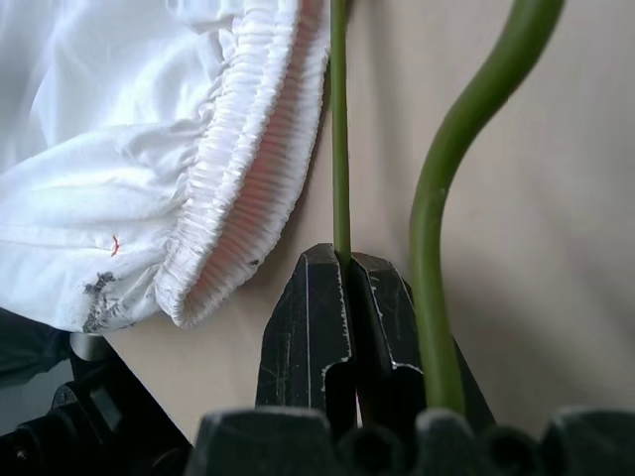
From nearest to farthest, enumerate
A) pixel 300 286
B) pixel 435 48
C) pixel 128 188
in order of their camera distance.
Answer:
1. pixel 300 286
2. pixel 435 48
3. pixel 128 188

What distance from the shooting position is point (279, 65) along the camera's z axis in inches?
4.25

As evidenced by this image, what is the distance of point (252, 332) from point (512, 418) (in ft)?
0.248

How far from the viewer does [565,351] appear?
0.082m

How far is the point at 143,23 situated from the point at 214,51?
0.051m

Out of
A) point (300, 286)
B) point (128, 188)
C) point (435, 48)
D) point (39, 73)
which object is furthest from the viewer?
point (39, 73)

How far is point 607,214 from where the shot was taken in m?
0.079

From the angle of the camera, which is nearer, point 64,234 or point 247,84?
point 247,84

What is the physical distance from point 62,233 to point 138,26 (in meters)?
0.094

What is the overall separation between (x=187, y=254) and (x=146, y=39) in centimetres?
9.3

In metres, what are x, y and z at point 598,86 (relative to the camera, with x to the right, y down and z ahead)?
(0.058, -0.031, 0.080)

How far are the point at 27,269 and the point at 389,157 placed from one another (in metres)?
0.172

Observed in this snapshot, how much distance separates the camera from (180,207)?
12.0cm

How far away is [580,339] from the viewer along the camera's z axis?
81mm

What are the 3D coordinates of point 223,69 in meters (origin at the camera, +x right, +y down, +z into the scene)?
(-0.028, -0.051, 0.118)

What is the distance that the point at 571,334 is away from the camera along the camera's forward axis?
82 mm

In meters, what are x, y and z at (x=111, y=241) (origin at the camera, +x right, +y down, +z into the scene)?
(-0.075, 0.001, 0.144)

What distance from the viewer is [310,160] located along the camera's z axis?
0.118m

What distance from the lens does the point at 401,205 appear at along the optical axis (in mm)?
103

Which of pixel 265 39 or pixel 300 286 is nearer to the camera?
pixel 300 286

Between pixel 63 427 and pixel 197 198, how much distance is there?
1.022ft

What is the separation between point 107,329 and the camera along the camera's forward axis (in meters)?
0.143

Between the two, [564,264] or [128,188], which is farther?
[128,188]
